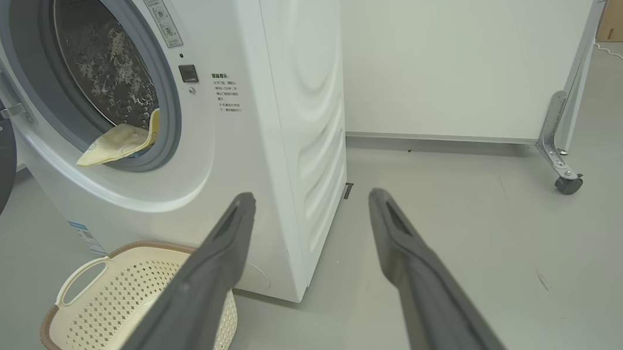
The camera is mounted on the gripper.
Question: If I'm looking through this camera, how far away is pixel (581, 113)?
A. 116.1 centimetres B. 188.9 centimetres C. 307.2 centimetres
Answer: A. 116.1 centimetres

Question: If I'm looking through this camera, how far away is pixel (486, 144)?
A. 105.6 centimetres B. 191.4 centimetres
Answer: A. 105.6 centimetres

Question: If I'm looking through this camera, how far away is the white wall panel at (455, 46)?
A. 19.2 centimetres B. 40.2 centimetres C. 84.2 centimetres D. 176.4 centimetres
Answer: C. 84.2 centimetres

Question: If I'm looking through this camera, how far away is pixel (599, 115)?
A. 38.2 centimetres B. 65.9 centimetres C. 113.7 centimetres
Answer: C. 113.7 centimetres

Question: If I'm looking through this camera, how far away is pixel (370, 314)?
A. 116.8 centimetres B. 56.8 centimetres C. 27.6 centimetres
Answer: B. 56.8 centimetres

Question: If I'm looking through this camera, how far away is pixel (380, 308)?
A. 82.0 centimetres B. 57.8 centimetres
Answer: B. 57.8 centimetres

